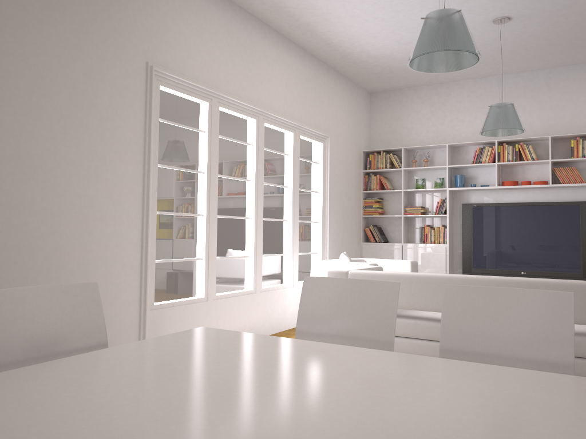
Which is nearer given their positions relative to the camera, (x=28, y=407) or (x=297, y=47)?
(x=28, y=407)

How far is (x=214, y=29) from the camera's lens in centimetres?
492

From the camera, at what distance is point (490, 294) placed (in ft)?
6.67

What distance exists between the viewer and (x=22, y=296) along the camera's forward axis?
1797mm

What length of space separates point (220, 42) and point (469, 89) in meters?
4.29

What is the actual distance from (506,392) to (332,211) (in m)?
5.80

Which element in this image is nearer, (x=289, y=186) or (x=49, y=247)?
(x=49, y=247)

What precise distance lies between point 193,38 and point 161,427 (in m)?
4.17

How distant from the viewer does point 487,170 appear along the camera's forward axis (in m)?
7.37

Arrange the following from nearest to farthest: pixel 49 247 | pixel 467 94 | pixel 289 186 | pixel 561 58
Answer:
pixel 49 247, pixel 289 186, pixel 561 58, pixel 467 94

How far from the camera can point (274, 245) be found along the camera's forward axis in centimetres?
588

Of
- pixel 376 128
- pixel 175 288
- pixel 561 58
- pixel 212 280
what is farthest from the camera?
pixel 376 128

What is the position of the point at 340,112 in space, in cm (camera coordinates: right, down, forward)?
(70, -141, 740)

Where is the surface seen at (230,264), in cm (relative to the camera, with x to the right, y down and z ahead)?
(-64, 56, 516)

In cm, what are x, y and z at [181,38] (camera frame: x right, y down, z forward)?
(-99, -152, 451)

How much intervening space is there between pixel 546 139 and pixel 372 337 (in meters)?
5.89

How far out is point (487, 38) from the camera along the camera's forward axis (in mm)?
6047

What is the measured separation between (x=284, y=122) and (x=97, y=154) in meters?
2.72

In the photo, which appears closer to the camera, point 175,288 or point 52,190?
point 52,190

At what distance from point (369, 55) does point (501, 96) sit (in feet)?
7.23

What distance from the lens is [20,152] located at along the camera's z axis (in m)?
3.22

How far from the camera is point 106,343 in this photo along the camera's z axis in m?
1.99

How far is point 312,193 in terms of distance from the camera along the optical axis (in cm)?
670
